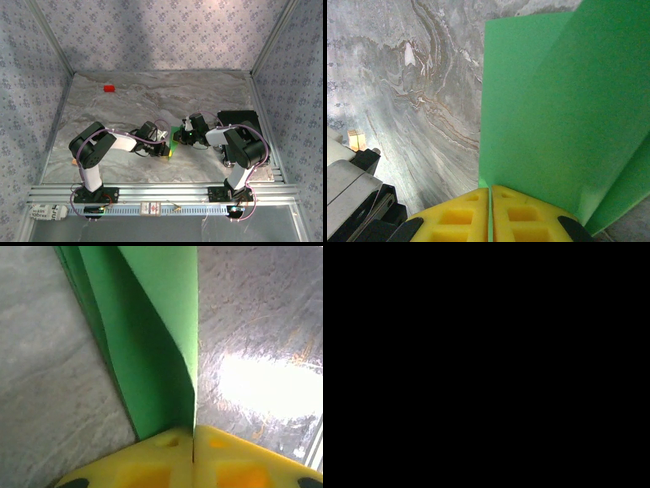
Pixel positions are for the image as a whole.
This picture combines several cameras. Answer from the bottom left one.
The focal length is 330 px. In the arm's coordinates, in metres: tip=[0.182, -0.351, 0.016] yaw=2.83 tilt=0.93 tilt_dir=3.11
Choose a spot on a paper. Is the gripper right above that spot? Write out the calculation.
Paper: at (140, 269)
Where the gripper would land: (173, 437)
Error right in the picture ≈ -0.016 m
Error up in the picture ≈ 0.049 m
Picture right, in the arm's axes = (cos(yaw), sin(yaw)) = (cos(2.83), sin(2.83)) = (-0.952, 0.307)
Picture up, in the arm's axes = (-sin(yaw), cos(yaw)) = (-0.307, -0.952)
Move = error right × picture right + error up × picture up = -0.016 × (-0.952, 0.307) + 0.049 × (-0.307, -0.952) = (0.000, -0.052) m
Target = tip + move = (0.182, -0.351) + (0.000, -0.052) = (0.182, -0.403) m
Distance to move = √(0.000² + (-0.052)²) = 0.052 m
Lined up (within 0.02 m)? 0.052 ≥ 0.02, so no
